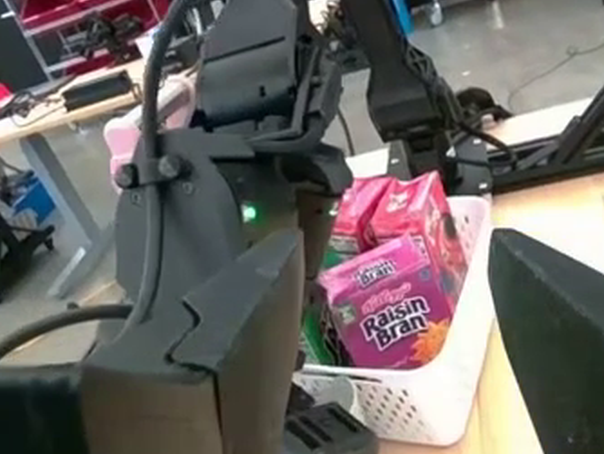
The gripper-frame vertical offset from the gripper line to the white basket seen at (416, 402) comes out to 22.6 cm down.
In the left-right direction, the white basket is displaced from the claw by 3.5 cm right.
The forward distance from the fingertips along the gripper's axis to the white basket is 20.8 cm.
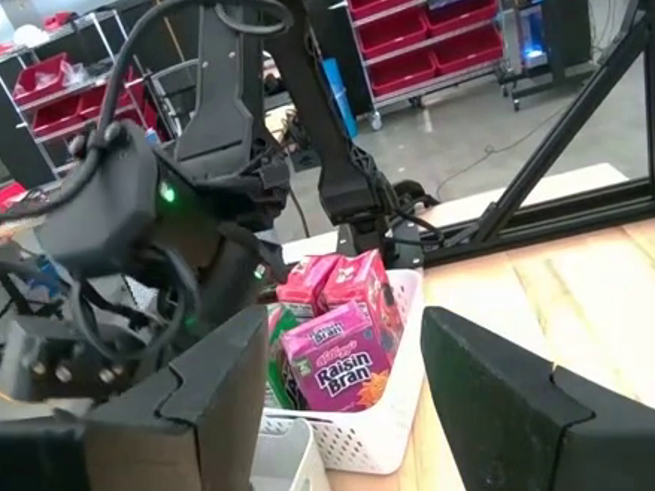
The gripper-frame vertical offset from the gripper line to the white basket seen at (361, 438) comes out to 21.7 cm down.
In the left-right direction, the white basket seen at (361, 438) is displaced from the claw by 3.5 cm right.
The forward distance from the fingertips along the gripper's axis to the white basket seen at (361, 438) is 21.2 cm.
